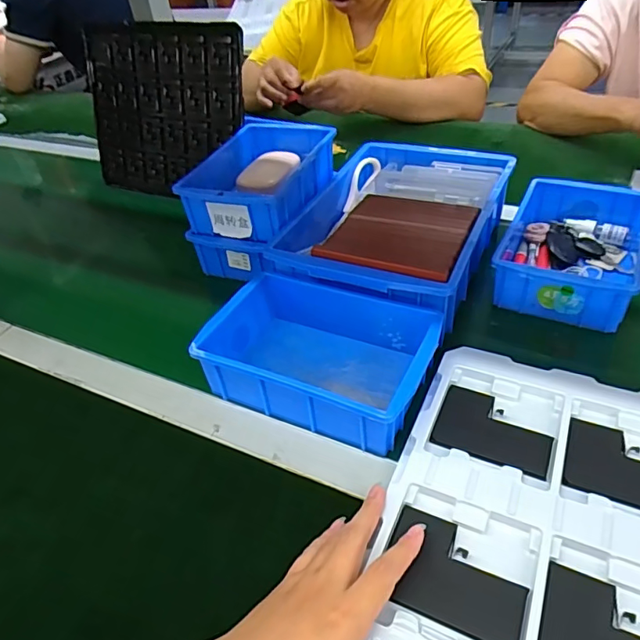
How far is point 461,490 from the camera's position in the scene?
1.229ft

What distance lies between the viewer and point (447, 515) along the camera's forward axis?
36.9 centimetres

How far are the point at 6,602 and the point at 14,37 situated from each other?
171.1 centimetres

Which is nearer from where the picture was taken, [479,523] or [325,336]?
[479,523]

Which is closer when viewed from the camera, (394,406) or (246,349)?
(394,406)

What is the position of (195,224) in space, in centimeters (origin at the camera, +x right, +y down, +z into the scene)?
(-15.2, -11.6, 61.7)

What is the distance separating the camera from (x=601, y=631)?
30.5cm

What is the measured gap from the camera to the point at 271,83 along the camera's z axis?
37.20 inches

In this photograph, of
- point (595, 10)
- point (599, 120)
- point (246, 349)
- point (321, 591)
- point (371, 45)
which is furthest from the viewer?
point (371, 45)

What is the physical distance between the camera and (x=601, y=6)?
0.896 meters

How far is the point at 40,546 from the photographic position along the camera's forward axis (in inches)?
15.93

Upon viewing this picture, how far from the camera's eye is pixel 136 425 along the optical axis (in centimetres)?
47.2

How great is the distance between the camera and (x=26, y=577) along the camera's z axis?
15.38 inches

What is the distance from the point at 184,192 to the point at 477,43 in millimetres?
763

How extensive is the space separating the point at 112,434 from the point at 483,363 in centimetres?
34.9

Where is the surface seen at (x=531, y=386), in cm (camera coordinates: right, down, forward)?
(18.8, 5.9, 45.0)

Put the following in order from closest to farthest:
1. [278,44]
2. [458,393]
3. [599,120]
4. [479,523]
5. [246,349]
[479,523], [458,393], [246,349], [599,120], [278,44]

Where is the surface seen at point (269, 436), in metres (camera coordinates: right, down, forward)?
(-0.045, 0.104, 0.449)

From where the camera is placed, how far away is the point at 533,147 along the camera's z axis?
86.1cm

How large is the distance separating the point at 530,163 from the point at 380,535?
0.690 meters

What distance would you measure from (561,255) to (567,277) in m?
0.111

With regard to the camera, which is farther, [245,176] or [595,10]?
[595,10]

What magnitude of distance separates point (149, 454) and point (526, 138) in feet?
2.644
